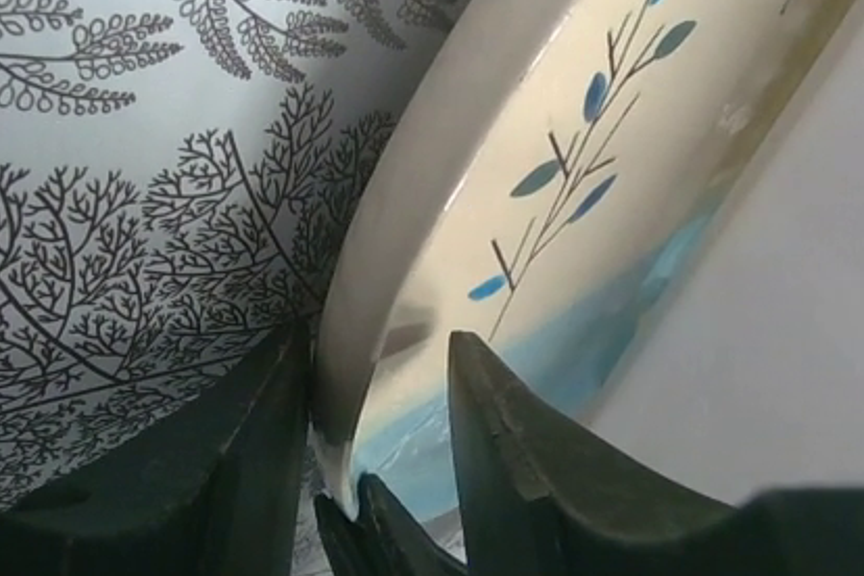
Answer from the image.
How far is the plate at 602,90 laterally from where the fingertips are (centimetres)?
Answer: right by 4.0 centimeters
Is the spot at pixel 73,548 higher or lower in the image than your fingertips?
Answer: lower
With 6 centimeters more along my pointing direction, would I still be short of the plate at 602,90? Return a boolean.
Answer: false
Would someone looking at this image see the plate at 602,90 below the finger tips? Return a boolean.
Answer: false
